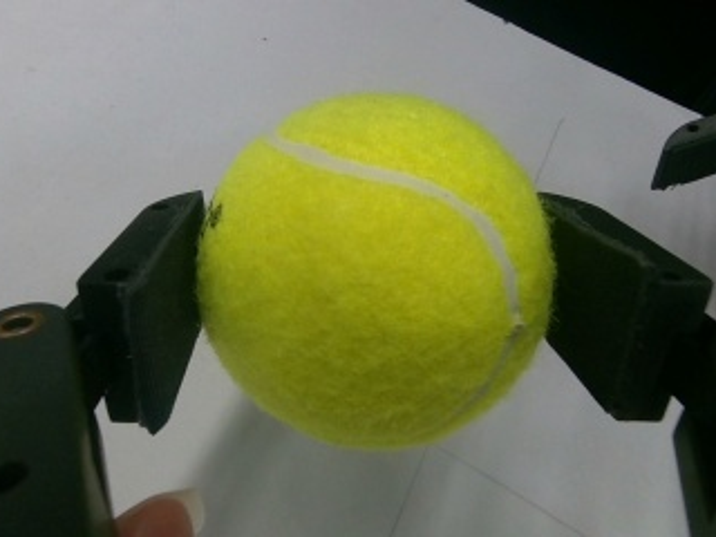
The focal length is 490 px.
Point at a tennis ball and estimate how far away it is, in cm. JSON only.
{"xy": [377, 260], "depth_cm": 5.8}
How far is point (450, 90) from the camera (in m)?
0.25
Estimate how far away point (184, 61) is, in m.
0.22
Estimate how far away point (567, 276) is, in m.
0.09
